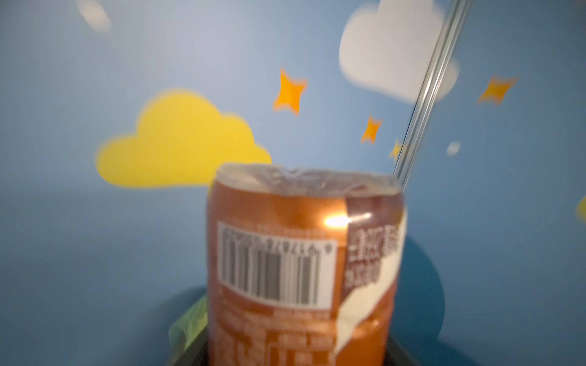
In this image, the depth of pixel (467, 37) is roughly 49 cm.
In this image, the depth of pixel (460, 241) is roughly 54 cm.
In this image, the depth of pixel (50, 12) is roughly 19 cm.
